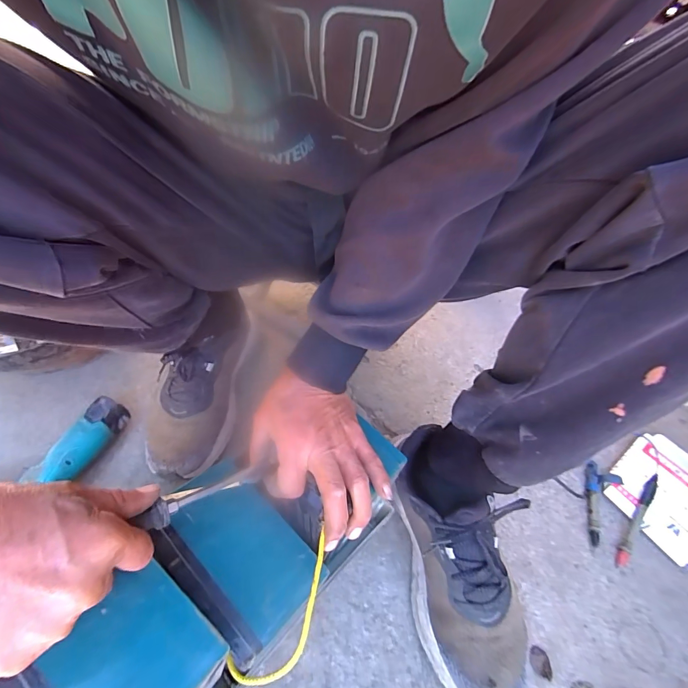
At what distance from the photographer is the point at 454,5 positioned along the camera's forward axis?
6.70 inches

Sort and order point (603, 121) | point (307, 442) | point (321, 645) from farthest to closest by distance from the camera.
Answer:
point (321, 645) > point (307, 442) > point (603, 121)

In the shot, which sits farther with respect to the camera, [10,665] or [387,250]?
[387,250]

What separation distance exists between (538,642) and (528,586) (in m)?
0.053

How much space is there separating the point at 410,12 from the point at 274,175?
0.544ft

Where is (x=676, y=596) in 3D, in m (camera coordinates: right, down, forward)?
(0.393, 0.299, 0.450)

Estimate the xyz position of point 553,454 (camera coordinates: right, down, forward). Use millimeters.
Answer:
(154, 82, 282)

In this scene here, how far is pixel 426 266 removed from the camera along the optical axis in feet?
1.007

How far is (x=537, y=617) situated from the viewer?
42.4 centimetres

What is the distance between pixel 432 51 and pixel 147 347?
0.332 meters

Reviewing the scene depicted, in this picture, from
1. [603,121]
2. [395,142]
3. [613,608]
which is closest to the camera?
[603,121]

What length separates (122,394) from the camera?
546 mm

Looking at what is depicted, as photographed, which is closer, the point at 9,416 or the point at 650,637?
the point at 650,637

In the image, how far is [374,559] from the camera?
44.7 cm

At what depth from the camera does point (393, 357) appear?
636mm

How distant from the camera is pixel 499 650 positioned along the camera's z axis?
357 millimetres

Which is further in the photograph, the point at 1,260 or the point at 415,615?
the point at 415,615

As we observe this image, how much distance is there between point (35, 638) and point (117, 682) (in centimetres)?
7.0

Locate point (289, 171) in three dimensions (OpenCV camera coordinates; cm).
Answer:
(-4.3, -13.7, 31.2)

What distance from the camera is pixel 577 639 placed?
415 millimetres

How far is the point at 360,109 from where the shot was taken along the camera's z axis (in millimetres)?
223

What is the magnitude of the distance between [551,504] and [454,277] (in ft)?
1.229

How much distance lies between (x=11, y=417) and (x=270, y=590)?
1.525 feet
